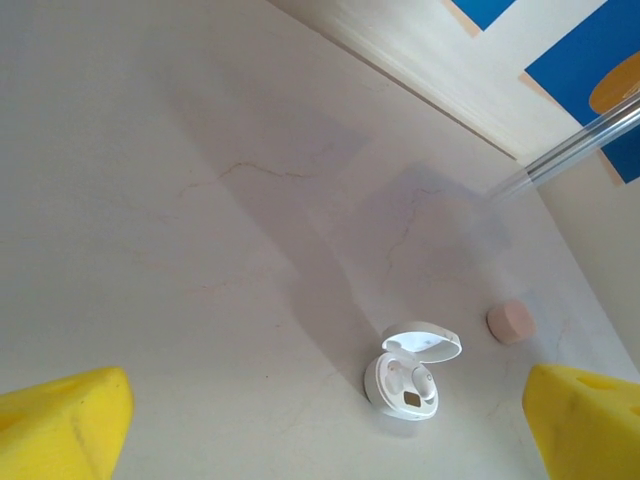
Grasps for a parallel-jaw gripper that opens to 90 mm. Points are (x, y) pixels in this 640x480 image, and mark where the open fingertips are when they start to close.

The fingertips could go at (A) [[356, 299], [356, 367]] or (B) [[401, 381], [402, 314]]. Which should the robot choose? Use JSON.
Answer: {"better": "B", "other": "misses"}

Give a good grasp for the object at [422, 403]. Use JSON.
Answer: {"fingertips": [[393, 316], [402, 434]]}

